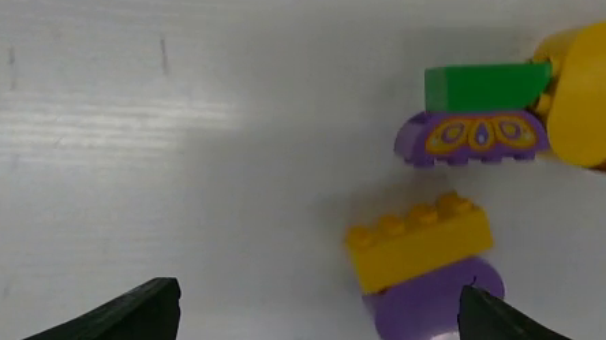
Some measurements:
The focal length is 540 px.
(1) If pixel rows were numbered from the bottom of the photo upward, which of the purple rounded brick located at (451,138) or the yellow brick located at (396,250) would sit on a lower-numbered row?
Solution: the yellow brick
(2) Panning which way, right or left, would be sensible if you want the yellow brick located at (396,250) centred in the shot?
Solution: right
